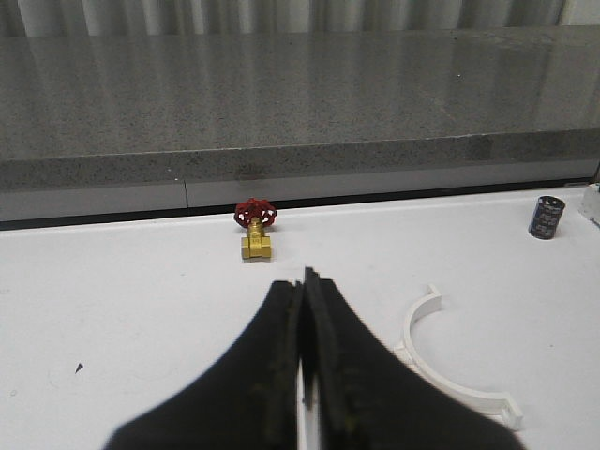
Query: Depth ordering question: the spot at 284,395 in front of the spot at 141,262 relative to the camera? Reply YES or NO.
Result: YES
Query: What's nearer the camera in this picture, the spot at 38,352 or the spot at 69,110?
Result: the spot at 38,352
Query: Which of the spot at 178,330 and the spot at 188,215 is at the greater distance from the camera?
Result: the spot at 188,215
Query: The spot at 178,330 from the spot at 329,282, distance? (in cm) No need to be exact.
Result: 36 cm
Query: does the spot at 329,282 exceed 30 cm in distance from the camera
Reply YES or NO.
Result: NO
